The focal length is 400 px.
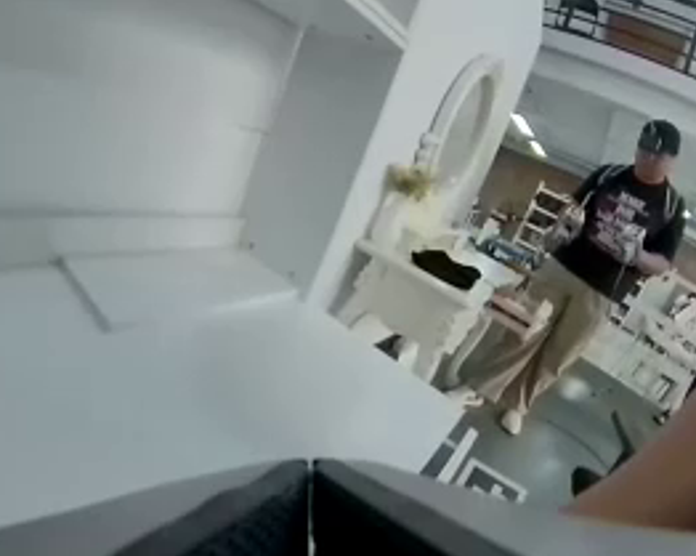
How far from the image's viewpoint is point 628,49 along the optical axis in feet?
10.853

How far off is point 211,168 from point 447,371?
193.6cm

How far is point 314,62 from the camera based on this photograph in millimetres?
717

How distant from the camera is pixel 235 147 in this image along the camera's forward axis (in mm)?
753

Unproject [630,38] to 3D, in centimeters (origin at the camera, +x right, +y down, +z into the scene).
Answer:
(286.6, -234.3, 324.9)

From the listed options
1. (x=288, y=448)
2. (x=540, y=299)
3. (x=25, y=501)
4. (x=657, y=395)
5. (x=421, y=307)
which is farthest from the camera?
(x=657, y=395)

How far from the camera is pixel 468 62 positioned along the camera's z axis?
1.415m

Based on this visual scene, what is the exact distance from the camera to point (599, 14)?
3.344m

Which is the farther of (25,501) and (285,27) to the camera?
(285,27)

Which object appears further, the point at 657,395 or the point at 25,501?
the point at 657,395

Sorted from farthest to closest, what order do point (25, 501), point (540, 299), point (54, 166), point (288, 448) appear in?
point (540, 299), point (54, 166), point (288, 448), point (25, 501)

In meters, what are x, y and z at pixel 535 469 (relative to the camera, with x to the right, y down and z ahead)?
(1.030, 1.032, 1.986)

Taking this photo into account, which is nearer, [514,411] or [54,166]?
[54,166]

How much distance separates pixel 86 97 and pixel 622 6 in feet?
15.946

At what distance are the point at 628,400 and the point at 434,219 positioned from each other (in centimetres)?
331.9

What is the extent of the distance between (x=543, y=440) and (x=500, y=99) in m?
1.953

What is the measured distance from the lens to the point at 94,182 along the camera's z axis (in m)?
0.549

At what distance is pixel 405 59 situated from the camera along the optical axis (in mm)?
639

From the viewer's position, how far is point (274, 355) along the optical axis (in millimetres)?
590

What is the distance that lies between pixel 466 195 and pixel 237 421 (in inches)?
75.29

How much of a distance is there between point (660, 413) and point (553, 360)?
109.24 inches

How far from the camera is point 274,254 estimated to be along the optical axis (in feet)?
2.700

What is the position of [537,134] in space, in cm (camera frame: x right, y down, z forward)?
(247.7, -183.6, 483.0)
